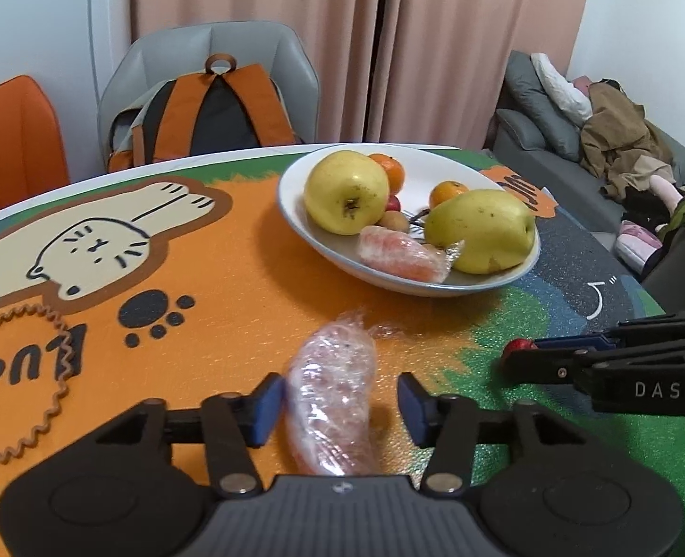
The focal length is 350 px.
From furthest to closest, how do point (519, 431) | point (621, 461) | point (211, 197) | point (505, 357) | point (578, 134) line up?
point (578, 134) → point (211, 197) → point (505, 357) → point (519, 431) → point (621, 461)

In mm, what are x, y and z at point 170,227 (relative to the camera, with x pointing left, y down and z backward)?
(144, -44, -269)

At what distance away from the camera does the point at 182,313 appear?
205mm

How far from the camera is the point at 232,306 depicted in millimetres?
214

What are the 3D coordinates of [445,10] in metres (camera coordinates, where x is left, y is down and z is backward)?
(-0.476, -1.252, -1.225)

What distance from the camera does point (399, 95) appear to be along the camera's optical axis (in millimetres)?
1478

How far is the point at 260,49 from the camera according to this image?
0.624 metres

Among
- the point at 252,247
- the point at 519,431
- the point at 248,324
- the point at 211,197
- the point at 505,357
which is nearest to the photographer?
the point at 519,431

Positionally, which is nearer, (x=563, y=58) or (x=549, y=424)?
(x=549, y=424)

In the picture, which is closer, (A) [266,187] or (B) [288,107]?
(A) [266,187]

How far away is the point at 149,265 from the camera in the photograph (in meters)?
0.234

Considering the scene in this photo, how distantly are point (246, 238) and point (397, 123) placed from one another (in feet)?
5.079

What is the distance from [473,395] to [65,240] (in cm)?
35.1

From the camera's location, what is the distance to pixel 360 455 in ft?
0.419

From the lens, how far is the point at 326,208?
0.223 meters

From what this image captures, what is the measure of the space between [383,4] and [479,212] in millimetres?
1500

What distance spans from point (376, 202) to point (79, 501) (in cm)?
22.0

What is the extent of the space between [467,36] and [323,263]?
5.762 ft

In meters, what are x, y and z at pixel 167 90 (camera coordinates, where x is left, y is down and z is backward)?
(0.340, -0.373, -0.557)

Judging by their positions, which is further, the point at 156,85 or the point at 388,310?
the point at 156,85

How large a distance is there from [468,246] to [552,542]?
0.199 meters

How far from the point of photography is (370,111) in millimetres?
1513

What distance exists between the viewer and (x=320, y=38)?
47.74 inches
